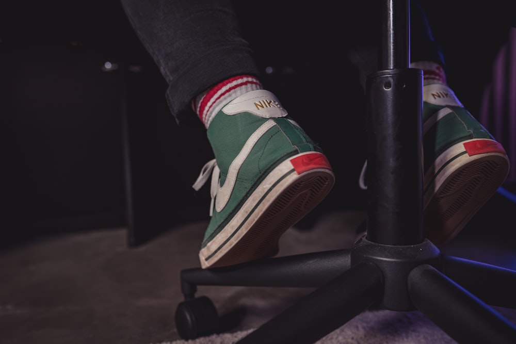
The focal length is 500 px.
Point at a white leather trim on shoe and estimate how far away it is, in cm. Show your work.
Pixel: (237, 165)
Edges: (215, 209), (270, 120)
Apparent span = sqrt((270 - 215)**2 + (209 - 120)**2) = 105 px
Actual span ~ 13.4 cm
Distance = focal length * actual span / apparent span = 500 * 13.4 / 105 = 63.8 cm
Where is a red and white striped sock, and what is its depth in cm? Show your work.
Pixel: (223, 96)
Edges: (195, 112), (255, 77)
Apparent span = sqrt((255 - 195)**2 + (112 - 77)**2) = 69 px
Actual span ~ 9.1 cm
Distance = focal length * actual span / apparent span = 500 * 9.1 / 69 = 65.9 cm
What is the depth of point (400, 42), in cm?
57.2
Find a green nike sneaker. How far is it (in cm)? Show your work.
Pixel: (258, 179)
Edges: (238, 263), (276, 99)
Apparent span = sqrt((276 - 238)**2 + (263 - 99)**2) = 168 px
Actual span ~ 21.1 cm
Distance = focal length * actual span / apparent span = 500 * 21.1 / 168 = 62.8 cm
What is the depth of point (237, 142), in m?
0.640
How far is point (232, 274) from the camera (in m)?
0.739
